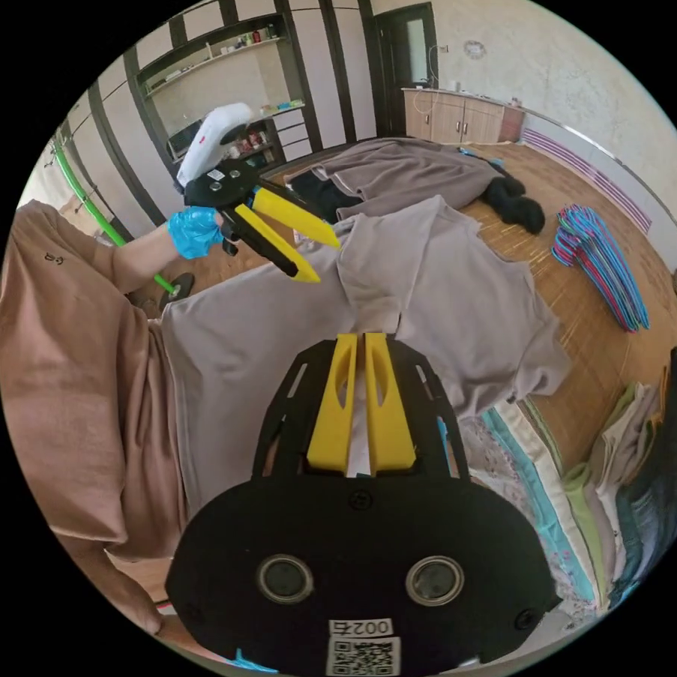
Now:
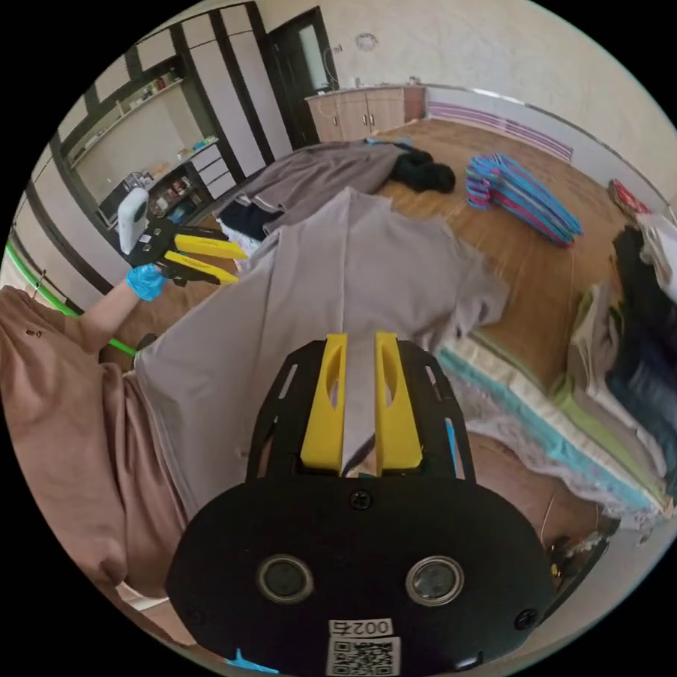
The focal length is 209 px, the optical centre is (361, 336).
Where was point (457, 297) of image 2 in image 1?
[522, 359]
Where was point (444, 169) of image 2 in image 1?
[535, 207]
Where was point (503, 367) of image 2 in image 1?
[536, 442]
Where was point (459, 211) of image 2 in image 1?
[542, 259]
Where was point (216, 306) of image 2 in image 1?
[267, 280]
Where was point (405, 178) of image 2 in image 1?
[497, 204]
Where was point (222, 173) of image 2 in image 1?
[301, 138]
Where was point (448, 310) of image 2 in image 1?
[510, 370]
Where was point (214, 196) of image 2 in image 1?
[288, 158]
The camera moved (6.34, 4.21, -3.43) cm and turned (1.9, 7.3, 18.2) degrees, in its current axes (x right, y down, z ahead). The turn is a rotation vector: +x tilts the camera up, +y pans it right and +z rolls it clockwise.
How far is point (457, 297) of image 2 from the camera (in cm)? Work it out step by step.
Match in image 1: (522, 359)
Lens distortion: too large to triangulate
Estimated depth ≈ 39.2 cm
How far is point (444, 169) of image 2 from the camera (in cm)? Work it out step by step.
Match in image 1: (535, 207)
Lens distortion: too large to triangulate
Estimated depth ≈ 57.5 cm
